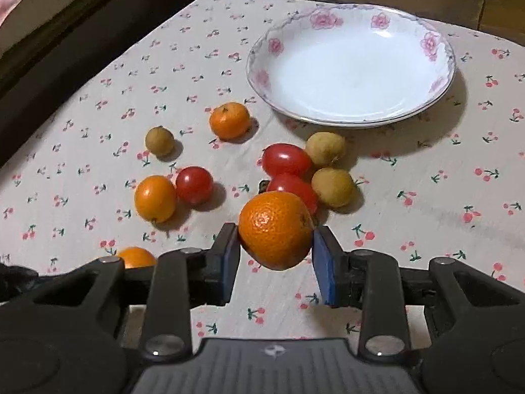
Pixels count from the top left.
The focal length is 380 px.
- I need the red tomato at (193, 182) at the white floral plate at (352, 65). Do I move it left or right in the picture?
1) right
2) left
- 1
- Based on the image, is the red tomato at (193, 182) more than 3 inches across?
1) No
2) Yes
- 1
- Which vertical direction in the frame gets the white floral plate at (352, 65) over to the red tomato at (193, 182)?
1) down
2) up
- 1
